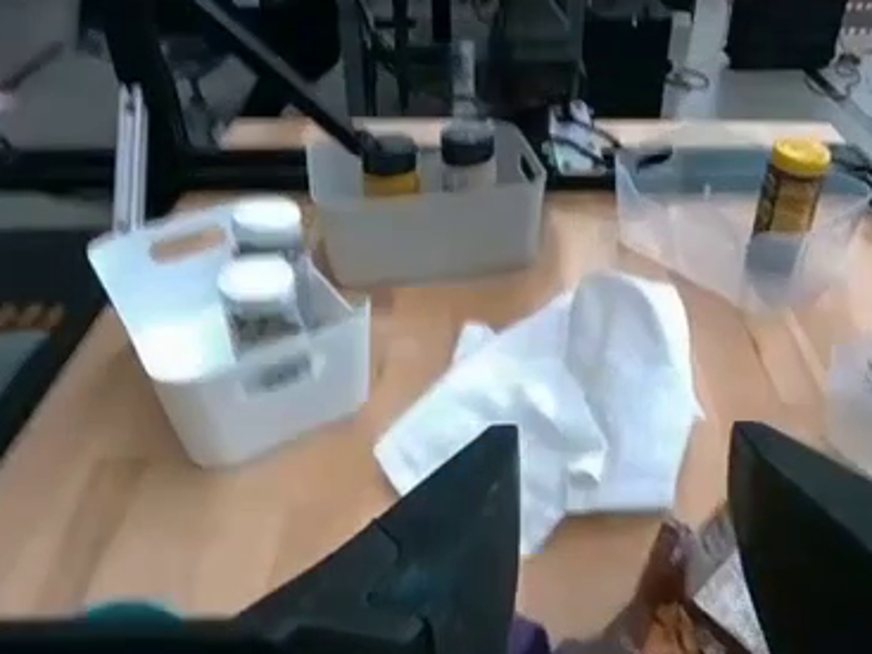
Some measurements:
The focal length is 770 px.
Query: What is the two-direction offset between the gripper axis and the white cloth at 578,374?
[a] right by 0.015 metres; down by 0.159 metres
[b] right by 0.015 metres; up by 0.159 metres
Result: a
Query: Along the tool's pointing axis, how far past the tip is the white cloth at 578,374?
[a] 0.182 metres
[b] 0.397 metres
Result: b
